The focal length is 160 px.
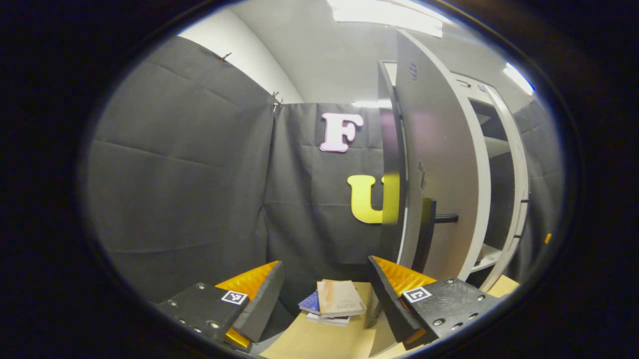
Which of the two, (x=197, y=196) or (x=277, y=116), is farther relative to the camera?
(x=277, y=116)

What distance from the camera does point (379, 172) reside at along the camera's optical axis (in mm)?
917

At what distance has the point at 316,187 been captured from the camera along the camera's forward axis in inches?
37.22

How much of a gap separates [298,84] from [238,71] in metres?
1.96

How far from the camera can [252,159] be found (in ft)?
2.84

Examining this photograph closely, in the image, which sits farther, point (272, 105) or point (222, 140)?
point (272, 105)

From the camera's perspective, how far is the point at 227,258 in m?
0.63

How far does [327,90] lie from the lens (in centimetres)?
242.9

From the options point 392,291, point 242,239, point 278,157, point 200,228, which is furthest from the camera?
point 278,157

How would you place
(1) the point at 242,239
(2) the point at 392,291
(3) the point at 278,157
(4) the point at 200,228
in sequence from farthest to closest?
(3) the point at 278,157
(1) the point at 242,239
(4) the point at 200,228
(2) the point at 392,291

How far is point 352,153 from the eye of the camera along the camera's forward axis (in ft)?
3.18

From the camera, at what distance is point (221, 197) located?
2.147 feet

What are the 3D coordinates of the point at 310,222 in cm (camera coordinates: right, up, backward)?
(-6.3, -27.5, -91.3)

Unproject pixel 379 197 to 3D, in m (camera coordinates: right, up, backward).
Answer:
(0.342, -0.110, -0.887)

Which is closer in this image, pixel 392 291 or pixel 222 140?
pixel 392 291

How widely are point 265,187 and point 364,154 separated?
0.67 m

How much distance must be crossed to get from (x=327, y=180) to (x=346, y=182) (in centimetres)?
11.4

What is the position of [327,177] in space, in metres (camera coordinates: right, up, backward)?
(0.041, 0.027, -0.952)

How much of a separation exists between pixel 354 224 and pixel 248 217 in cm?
61.2

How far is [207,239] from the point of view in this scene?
0.55 m

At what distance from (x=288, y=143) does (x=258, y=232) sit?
67.9 centimetres

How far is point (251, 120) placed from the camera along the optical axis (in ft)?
2.78

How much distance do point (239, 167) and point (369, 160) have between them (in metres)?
0.76
